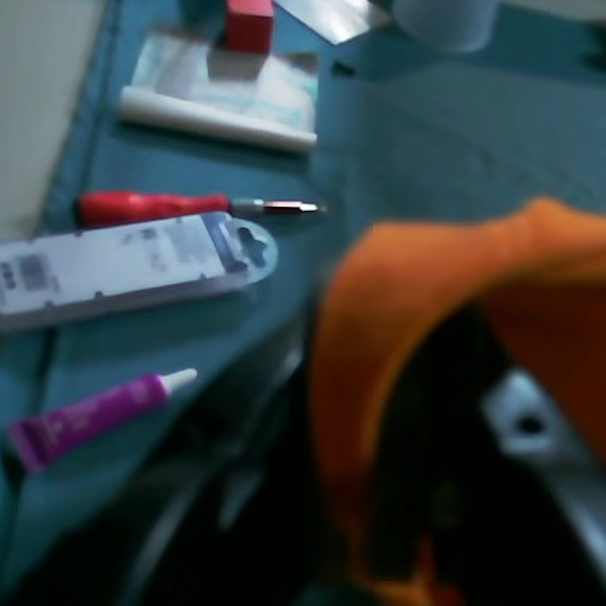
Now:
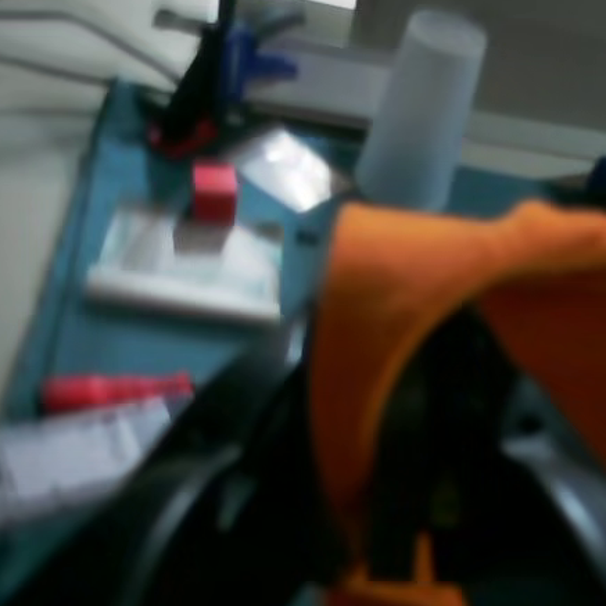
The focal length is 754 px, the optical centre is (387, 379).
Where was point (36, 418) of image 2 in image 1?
[77, 229]
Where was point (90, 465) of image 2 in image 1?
[132, 274]
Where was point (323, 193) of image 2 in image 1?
[360, 25]
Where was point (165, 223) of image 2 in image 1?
[199, 49]
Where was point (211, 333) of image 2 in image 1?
[247, 157]
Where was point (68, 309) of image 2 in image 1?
[103, 129]
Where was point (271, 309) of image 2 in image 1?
[307, 137]
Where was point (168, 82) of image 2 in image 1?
out of view
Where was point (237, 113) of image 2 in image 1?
out of view
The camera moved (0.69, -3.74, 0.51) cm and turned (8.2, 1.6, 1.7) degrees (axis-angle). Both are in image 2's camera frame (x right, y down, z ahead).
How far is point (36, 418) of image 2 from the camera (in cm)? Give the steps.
In image 1: (77, 229)
Lens distortion: small
With the camera's turn undone = (77, 229) rotated by (-8.2, -1.6, -1.7) degrees = (55, 347)
Shift in y = 347 - 418 = -71 px
Pixels from centre = 347 - 379 = -32 px
Depth = (focal length × move down - pixels from centre × move ahead) / shift = (754 × (-3.74) - (-32) × 0.51) / (-71) = (-2819.96 - (-16.32)) / (-71) = -2803.64 / (-71) = 39.5 cm
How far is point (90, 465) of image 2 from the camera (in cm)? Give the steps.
In image 1: (132, 274)
Lens distortion: small
With the camera's turn undone = (132, 274) rotated by (-8.2, -1.6, -1.7) degrees = (109, 390)
Shift in y = 390 - 465 = -75 px
Pixels from centre = 390 - 379 = 11 px
Depth = (focal length × move down - pixels from centre × move ahead) / shift = (754 × (-3.74) - 11 × 0.51) / (-75) = (-2819.96 - 5.61) / (-75) = -2825.57 / (-75) = 37.7 cm
